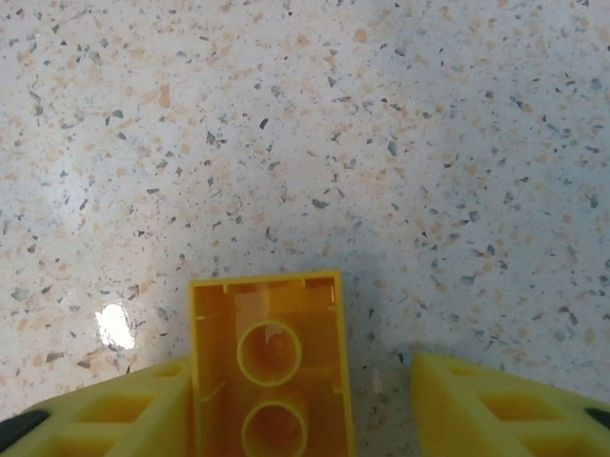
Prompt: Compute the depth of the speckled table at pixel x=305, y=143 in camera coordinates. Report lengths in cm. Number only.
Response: 10.6

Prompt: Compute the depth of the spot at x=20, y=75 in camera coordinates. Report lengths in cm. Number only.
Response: 11.3

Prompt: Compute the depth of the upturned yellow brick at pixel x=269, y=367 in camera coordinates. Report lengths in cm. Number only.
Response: 8.8

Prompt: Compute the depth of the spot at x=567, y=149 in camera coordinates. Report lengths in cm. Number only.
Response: 10.2

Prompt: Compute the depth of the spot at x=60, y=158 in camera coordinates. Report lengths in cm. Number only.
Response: 10.8

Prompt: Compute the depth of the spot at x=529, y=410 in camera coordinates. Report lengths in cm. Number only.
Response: 6.8

